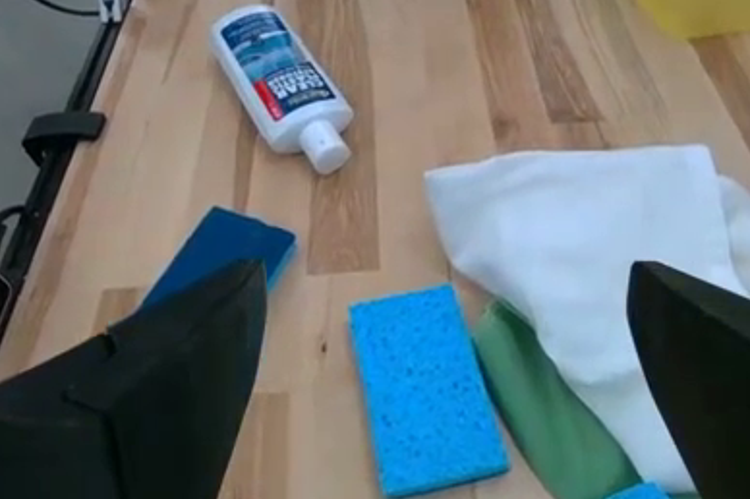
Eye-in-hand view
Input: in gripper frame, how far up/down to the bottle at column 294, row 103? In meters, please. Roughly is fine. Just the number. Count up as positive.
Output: -0.05
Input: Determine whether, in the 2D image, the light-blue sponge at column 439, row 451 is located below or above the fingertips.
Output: below
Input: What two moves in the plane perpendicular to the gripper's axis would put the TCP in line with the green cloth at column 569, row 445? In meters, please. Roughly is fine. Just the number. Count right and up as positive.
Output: +0.08, -0.18
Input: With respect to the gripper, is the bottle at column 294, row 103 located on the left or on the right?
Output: left
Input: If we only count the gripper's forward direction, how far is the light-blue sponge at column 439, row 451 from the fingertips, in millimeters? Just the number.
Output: 145
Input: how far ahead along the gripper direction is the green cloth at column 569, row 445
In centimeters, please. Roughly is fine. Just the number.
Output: 15
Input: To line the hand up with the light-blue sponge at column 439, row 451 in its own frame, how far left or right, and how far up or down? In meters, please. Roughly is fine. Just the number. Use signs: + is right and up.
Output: +0.01, -0.18
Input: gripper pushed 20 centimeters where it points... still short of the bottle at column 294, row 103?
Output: yes
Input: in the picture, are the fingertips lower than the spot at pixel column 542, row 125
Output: yes
